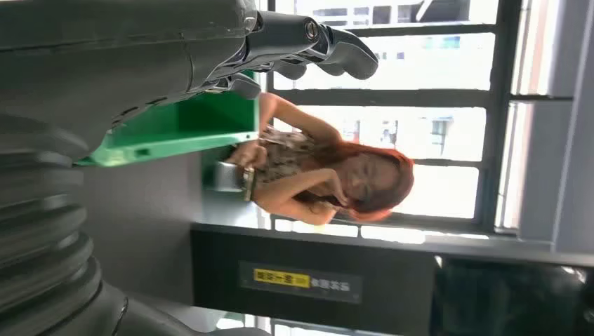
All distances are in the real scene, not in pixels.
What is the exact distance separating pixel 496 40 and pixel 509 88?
0.281 m

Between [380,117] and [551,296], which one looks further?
[380,117]

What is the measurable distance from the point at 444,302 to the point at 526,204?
173.4cm

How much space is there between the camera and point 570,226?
1.595m

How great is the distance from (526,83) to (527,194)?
2.037ft

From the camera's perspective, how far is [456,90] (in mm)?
1759

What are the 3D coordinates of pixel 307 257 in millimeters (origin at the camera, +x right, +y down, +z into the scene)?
(14, 119, 405)

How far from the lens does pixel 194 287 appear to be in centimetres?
44.7

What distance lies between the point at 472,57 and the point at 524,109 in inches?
16.09

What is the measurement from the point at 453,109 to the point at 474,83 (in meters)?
0.176

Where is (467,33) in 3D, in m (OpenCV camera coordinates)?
(0.979, -0.775, 1.716)

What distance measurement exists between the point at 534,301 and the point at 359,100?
167.9 centimetres

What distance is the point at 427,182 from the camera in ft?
6.161

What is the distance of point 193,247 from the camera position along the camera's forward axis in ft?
1.443

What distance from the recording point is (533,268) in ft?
1.144

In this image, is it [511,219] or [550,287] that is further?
[511,219]

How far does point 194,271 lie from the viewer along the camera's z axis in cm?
44.4

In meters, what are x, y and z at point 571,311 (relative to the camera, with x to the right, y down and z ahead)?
(0.314, 0.165, 0.345)

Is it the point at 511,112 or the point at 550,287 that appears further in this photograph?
the point at 511,112

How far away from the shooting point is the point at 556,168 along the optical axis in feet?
5.372

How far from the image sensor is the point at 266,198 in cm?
73.7
